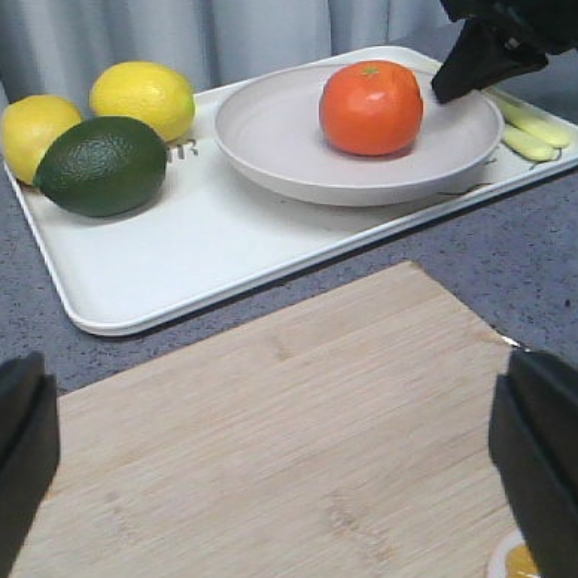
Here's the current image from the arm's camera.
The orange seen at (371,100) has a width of 7 cm.
